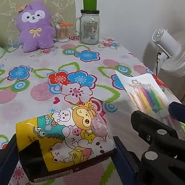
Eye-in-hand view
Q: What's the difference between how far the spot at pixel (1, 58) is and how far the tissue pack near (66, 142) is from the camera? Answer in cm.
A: 32.1
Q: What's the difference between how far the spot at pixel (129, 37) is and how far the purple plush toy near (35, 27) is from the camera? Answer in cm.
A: 29.0
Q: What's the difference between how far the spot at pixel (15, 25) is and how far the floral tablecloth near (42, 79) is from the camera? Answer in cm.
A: 16.2
